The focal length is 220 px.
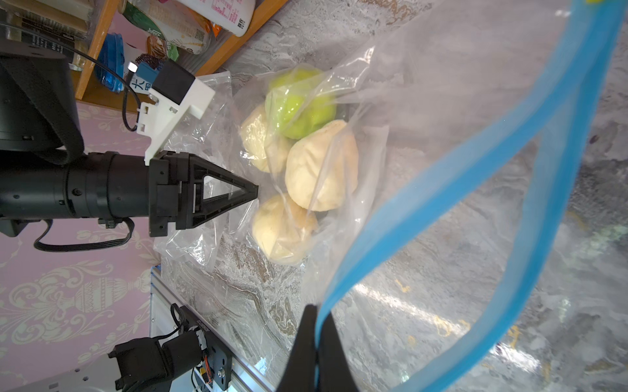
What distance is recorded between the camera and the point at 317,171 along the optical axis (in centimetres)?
21.1

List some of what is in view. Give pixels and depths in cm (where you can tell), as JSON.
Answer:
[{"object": "pears", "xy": [322, 170], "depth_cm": 20.9}, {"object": "clear zip-top bag", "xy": [424, 85]}]

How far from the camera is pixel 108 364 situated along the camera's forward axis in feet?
1.100

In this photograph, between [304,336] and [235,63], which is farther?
[235,63]

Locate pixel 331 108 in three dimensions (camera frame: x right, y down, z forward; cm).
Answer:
(1.9, -8.6, 24.5)

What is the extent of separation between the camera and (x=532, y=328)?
0.162 metres

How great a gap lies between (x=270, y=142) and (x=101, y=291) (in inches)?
25.80

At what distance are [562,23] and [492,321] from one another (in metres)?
0.206

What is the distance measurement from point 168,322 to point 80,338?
0.656 ft

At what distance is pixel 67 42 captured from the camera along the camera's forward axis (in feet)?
1.111

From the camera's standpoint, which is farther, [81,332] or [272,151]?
[81,332]

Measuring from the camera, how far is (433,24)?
0.197 metres

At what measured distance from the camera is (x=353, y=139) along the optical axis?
9.06 inches

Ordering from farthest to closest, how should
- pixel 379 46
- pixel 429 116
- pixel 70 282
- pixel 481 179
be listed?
pixel 70 282 → pixel 379 46 → pixel 429 116 → pixel 481 179

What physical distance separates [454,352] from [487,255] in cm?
8.3

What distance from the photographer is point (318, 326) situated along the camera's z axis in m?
0.079

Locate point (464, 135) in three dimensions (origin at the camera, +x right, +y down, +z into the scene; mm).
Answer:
(126, -45, 185)

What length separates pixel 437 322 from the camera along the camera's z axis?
20.0cm
